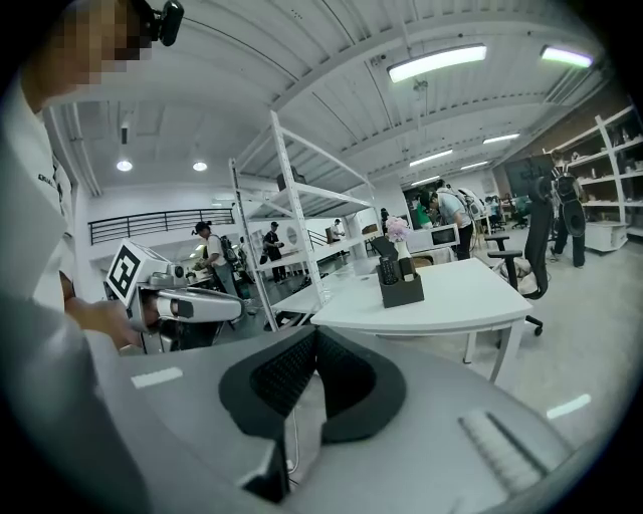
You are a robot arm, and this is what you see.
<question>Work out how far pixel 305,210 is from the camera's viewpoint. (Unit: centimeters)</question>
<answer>About 155.9 cm</answer>
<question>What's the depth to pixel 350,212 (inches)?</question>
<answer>About 92.6 in</answer>
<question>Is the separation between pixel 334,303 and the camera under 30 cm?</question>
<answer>No</answer>
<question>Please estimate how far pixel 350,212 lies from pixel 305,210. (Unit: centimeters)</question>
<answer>About 103.4 cm</answer>
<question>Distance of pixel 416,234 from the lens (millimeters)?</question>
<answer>About 1674 mm</answer>
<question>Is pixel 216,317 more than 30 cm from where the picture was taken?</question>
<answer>No</answer>
